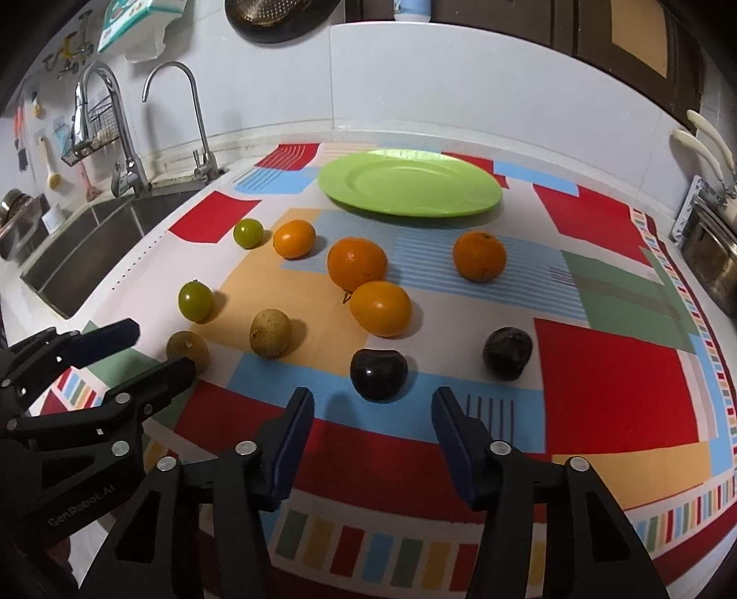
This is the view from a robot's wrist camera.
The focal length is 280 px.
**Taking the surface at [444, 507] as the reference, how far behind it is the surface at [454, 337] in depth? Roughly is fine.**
7 centimeters

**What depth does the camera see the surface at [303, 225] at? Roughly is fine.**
22 centimeters

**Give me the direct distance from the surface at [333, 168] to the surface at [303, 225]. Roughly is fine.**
16 centimeters

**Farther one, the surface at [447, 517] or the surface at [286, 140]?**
the surface at [286, 140]

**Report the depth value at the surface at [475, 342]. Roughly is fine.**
17 centimeters

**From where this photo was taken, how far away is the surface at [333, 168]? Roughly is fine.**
33 centimeters

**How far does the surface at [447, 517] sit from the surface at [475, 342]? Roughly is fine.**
11 centimeters

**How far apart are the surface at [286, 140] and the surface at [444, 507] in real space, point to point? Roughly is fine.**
56 centimeters

